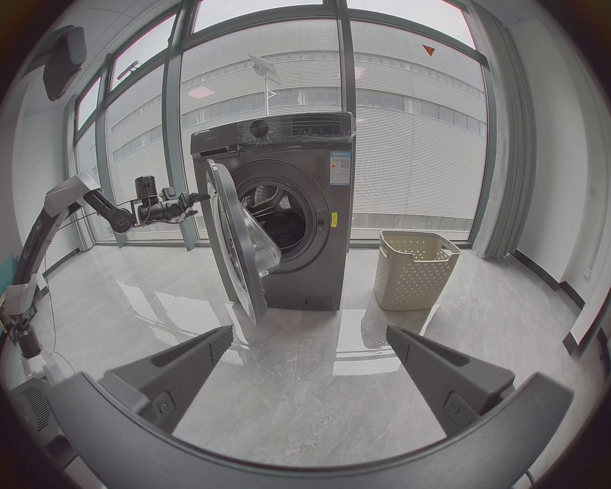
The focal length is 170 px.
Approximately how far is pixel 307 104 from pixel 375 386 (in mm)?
1640

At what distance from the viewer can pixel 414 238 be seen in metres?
0.819

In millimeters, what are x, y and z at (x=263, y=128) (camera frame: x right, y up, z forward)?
(-134, 365, 450)

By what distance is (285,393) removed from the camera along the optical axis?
44.7cm

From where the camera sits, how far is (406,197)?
3.993ft

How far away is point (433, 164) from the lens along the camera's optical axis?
1065 millimetres

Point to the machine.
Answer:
(287,191)

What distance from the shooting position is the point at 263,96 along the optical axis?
0.969 m

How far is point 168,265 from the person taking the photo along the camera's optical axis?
3.879ft

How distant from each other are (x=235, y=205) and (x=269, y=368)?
1.977 feet

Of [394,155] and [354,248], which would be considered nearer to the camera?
[394,155]

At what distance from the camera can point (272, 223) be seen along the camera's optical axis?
0.743 m

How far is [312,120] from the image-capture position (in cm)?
43.8

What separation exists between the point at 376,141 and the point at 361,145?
4.87 inches

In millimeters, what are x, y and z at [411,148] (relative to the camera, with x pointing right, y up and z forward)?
(806, 732, 1027)

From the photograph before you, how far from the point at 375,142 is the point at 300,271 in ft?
3.475

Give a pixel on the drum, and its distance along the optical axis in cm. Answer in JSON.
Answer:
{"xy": [280, 223], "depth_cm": 73.7}

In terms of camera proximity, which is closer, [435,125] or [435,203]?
[435,125]

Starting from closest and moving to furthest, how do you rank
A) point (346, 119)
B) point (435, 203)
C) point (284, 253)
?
point (346, 119) < point (284, 253) < point (435, 203)

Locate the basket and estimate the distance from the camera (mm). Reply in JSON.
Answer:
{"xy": [414, 267], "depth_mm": 631}
